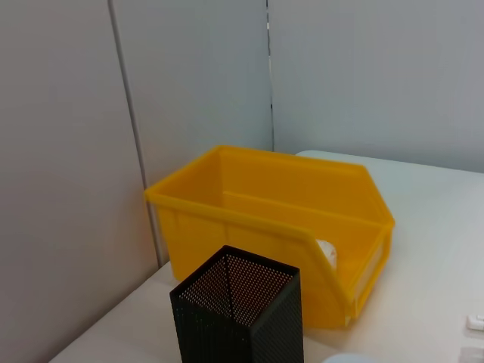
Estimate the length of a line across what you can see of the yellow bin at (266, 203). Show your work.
Real size ≈ 23.9 cm
Opposite edges: (159, 220), (388, 254)
Apparent size = √((388 - 159)² + (254 - 220)²) = 232 px
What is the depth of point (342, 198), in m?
0.492
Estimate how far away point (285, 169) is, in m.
0.517
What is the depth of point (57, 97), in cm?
39.7
